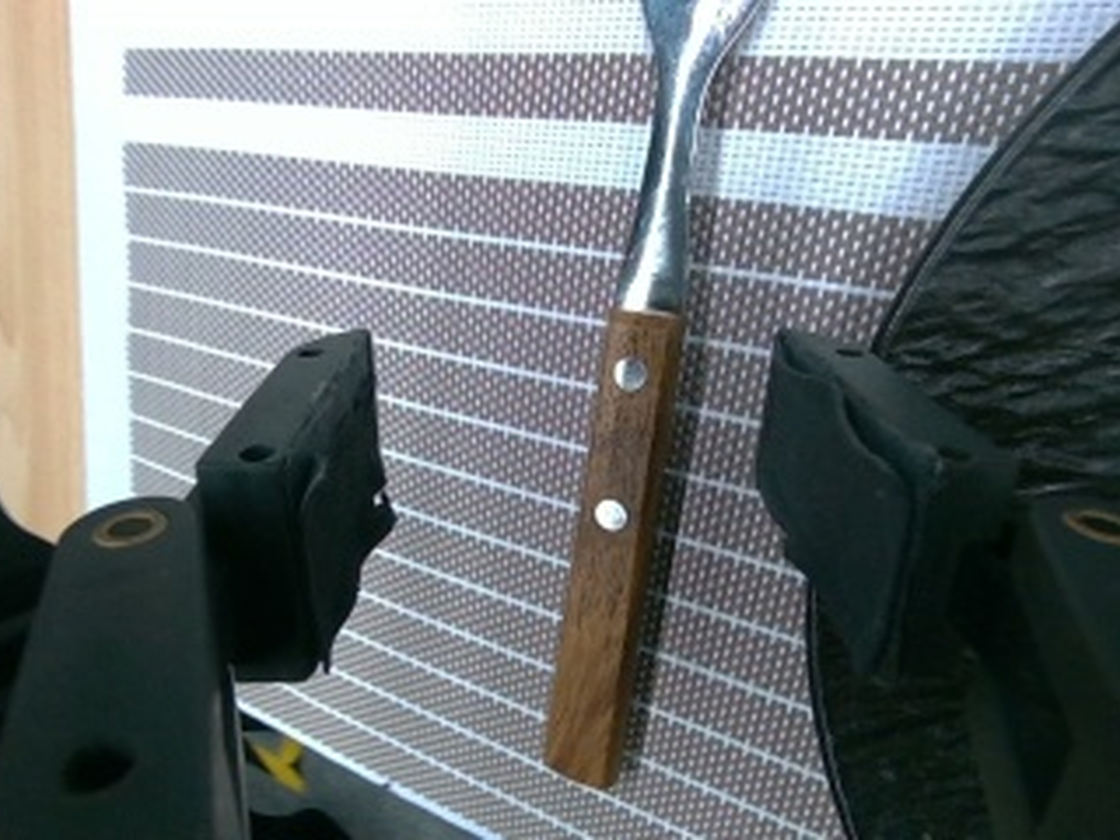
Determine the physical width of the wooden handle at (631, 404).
About 14 mm.
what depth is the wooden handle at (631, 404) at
About 138 mm.
